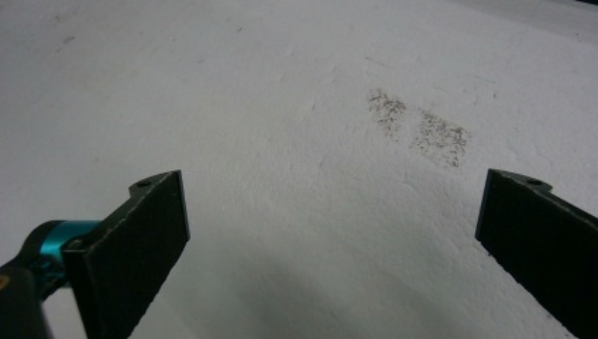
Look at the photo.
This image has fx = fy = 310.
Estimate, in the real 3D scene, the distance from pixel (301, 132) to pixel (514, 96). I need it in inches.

4.0 inches

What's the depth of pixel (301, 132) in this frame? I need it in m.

0.152 meters

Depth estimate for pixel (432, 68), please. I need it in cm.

15.9 centimeters

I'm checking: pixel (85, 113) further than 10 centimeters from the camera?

yes

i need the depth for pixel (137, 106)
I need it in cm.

17.6 centimeters

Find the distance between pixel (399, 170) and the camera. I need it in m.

0.136 meters

